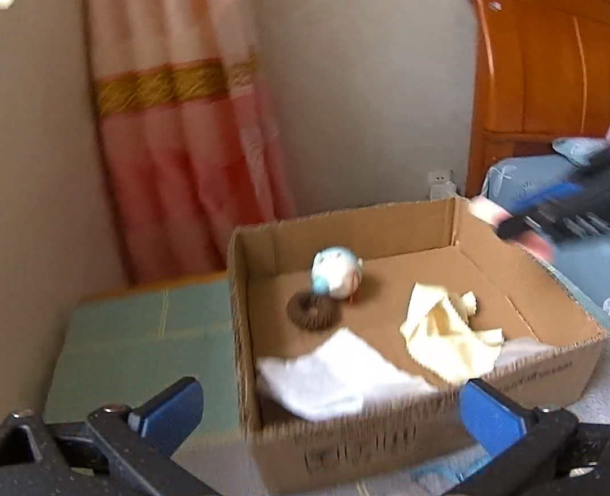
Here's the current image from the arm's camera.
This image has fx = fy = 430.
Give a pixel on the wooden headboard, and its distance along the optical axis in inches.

565,65, 39.4 inches

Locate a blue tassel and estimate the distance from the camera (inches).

no blue tassel visible

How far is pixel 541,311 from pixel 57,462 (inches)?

14.1

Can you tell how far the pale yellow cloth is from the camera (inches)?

11.7

